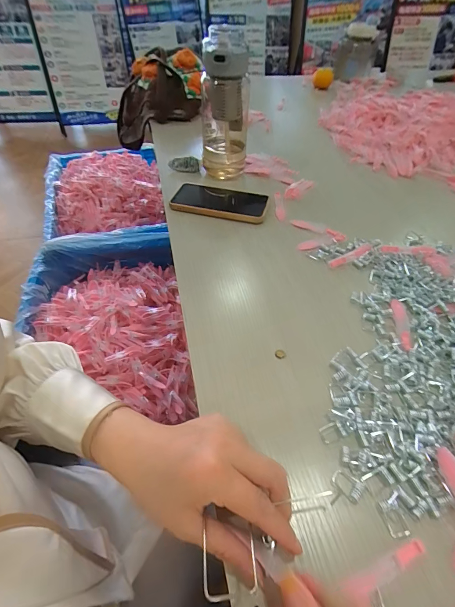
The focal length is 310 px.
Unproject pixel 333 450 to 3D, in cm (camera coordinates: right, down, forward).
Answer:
(9.2, 12.8, 27.3)

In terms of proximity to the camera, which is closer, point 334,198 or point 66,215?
point 334,198

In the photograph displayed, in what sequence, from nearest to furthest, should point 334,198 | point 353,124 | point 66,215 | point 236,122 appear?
point 236,122, point 334,198, point 353,124, point 66,215

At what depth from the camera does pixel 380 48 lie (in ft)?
6.436

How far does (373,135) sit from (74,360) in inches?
28.62

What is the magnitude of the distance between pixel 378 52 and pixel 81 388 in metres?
2.581

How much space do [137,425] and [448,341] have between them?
0.329 m

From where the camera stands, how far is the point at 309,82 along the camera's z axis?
98.3 cm

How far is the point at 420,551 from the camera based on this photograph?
0.726 feet

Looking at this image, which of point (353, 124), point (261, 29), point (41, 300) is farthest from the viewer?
point (261, 29)

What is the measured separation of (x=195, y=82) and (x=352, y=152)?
1.309 ft

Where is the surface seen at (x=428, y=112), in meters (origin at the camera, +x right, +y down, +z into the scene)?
(0.460, -0.437, 0.718)

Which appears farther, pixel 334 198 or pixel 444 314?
pixel 334 198

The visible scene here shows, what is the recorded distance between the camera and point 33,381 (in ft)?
0.953

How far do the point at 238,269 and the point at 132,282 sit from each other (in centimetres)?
47.6

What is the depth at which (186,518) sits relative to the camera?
21.1cm

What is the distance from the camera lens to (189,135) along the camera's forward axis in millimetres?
786

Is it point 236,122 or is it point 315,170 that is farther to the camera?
point 315,170

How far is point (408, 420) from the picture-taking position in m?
0.284

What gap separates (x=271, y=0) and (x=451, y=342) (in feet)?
8.011

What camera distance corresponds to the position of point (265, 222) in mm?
481

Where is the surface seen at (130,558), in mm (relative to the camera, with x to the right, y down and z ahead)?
(-104, 274, 338)

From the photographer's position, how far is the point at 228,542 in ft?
0.684
